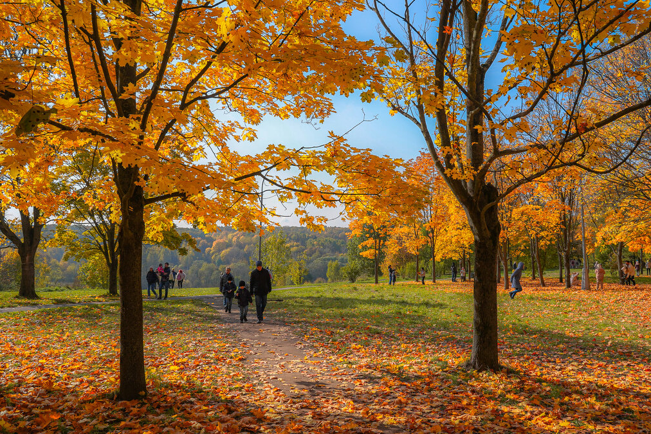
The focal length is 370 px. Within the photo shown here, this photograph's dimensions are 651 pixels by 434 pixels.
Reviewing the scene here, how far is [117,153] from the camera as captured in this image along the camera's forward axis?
461 cm

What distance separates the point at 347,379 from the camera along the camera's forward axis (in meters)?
6.18

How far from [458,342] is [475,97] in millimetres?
5581

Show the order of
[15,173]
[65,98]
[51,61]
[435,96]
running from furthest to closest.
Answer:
[435,96], [65,98], [15,173], [51,61]

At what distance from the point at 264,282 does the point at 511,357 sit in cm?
700

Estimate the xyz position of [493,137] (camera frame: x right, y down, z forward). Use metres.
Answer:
(2.65, -1.25, 5.66)

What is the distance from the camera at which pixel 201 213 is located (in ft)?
17.2

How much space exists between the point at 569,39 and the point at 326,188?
359 centimetres

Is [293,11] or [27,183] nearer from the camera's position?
[293,11]

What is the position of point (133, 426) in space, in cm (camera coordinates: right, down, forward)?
(-215, 236, 424)

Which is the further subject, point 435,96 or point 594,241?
point 594,241

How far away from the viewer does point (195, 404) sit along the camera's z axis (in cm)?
500

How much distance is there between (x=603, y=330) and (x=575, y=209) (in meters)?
13.8

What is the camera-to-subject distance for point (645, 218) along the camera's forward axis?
16.8 m

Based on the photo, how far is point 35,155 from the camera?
169 inches

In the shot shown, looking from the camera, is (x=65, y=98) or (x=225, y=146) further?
(x=225, y=146)

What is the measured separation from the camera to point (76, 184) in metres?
17.9

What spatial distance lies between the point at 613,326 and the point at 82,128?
13.0 m

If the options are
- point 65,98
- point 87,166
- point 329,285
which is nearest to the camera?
point 65,98

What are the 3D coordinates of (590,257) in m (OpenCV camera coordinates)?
(38.65, 5.89, 51.79)

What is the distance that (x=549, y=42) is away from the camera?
158 inches

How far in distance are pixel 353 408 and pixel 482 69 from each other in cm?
589

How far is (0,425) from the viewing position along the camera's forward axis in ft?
13.3
